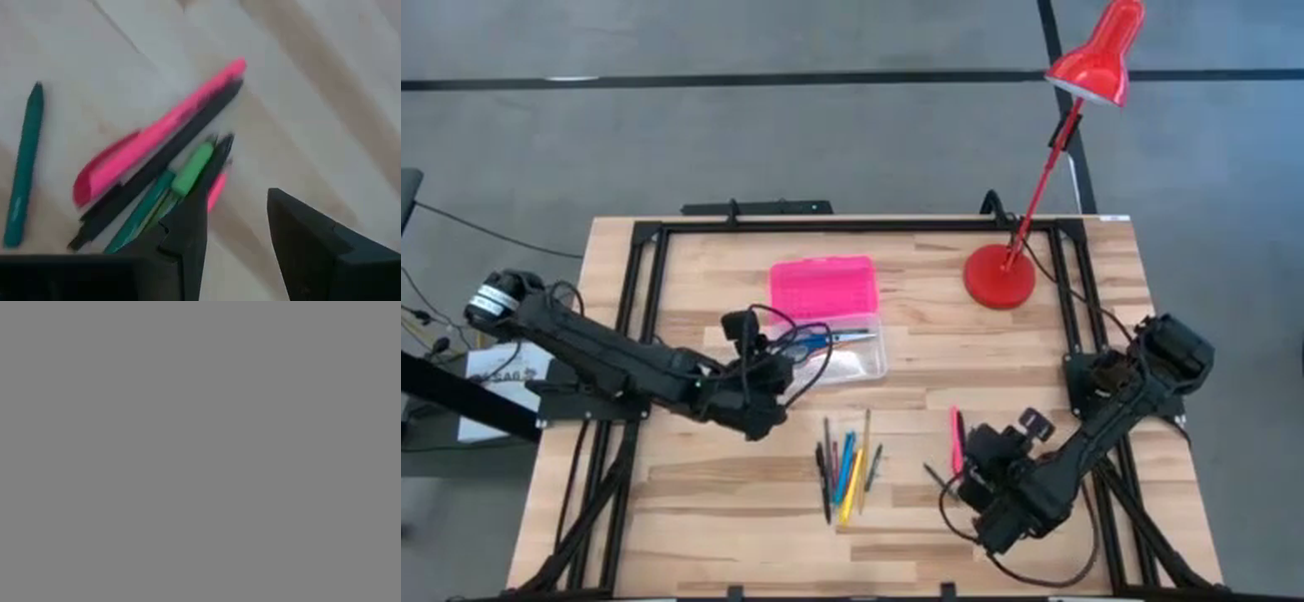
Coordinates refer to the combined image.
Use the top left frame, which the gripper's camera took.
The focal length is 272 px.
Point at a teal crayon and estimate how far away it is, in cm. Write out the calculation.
Location: (23, 163)
Edge pixels: (11, 248), (40, 82)
Apparent size = √((40 − 11)² + (248 − 82)²) = 169 px
Physical size ≈ 8.9 cm
Depth = focal length × physical size ÷ apparent size = 272 × 8.9 ÷ 169 = 14.3 cm
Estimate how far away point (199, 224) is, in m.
0.08
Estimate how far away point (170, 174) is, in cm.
16.7
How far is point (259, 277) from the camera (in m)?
0.18
